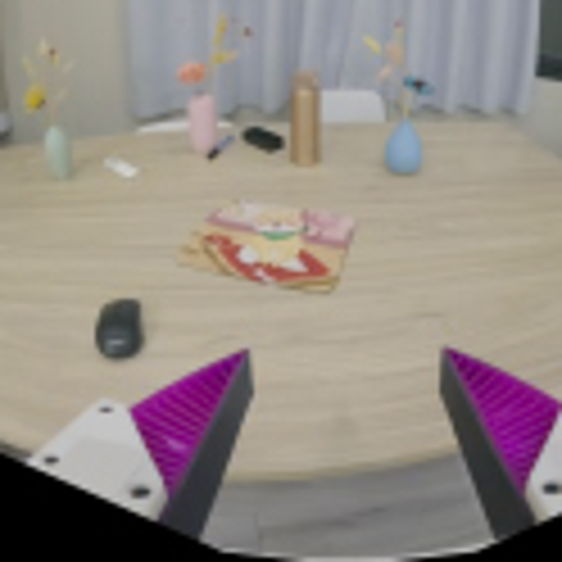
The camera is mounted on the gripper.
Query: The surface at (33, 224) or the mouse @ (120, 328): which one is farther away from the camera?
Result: the surface at (33, 224)
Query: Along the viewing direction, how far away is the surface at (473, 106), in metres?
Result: 1.476 metres
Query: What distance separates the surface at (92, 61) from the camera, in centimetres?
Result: 127.6 centimetres
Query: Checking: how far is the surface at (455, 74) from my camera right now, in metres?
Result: 1.310 metres
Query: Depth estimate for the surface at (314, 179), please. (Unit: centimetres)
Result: 81.5 centimetres
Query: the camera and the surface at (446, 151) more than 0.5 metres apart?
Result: yep
